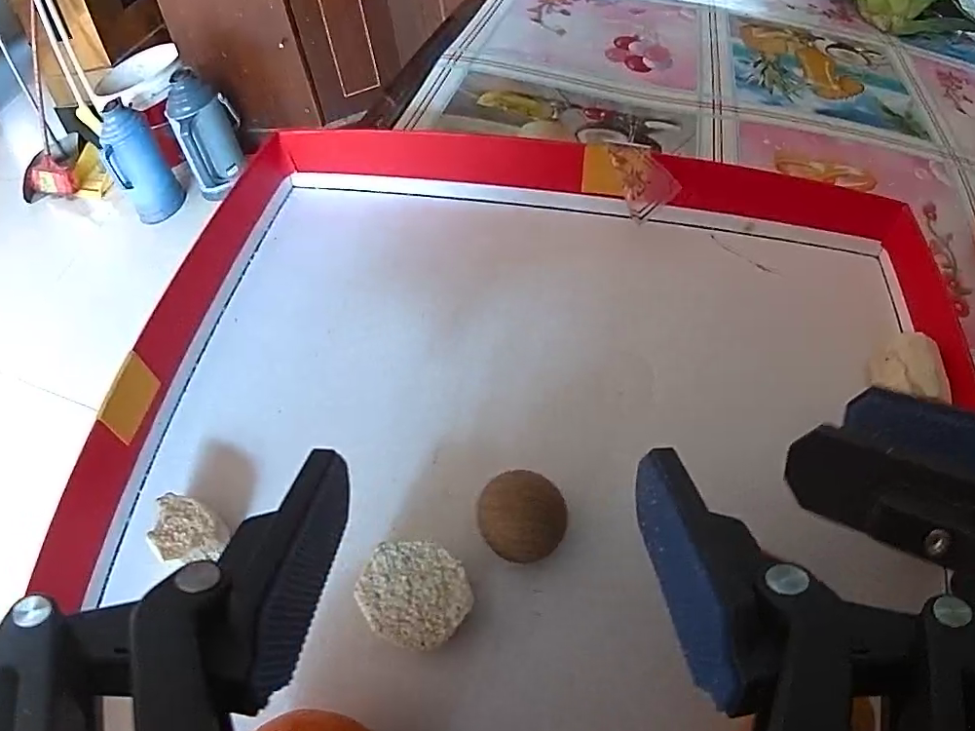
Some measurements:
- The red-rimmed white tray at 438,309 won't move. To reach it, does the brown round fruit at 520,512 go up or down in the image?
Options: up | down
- up
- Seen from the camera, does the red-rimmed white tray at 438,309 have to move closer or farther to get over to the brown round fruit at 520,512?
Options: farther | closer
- closer
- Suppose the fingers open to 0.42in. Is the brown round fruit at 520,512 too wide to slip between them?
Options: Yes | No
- Yes
